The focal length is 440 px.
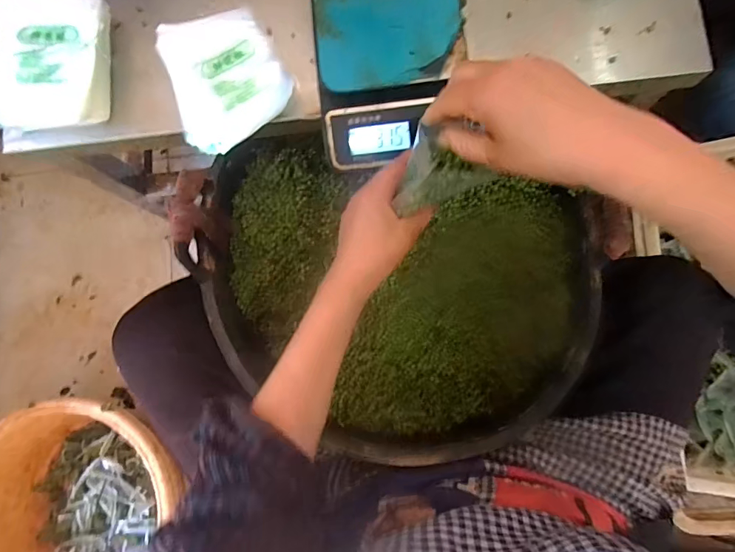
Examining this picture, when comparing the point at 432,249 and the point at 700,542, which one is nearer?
the point at 432,249

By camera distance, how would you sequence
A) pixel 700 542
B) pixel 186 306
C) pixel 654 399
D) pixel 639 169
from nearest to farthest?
pixel 639 169
pixel 186 306
pixel 654 399
pixel 700 542

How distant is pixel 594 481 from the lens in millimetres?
444

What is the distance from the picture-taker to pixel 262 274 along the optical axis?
53.3 cm

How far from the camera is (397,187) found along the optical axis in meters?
0.378

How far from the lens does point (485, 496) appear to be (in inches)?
14.90

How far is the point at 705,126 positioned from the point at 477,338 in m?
0.479

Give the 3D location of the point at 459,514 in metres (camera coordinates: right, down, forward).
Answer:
(0.066, 0.172, 0.315)

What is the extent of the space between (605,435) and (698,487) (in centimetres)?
24.5

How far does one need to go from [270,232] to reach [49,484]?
814 mm

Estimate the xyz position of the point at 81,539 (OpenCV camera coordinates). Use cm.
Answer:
(-56.3, 51.9, 86.2)

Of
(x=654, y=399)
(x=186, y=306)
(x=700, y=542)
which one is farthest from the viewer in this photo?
(x=700, y=542)

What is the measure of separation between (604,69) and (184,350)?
53.7 cm

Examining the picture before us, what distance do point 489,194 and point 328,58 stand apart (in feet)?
0.829

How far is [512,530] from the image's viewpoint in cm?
30.9

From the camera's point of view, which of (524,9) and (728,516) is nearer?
(524,9)

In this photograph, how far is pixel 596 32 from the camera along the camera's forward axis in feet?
1.572

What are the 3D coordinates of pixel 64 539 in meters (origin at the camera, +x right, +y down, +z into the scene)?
(-0.613, 0.533, 0.887)

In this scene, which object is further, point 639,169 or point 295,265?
point 295,265

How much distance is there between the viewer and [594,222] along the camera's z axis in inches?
19.32

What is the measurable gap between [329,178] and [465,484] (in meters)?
0.382

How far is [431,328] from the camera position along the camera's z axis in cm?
52.3

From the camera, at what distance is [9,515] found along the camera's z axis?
0.814 metres
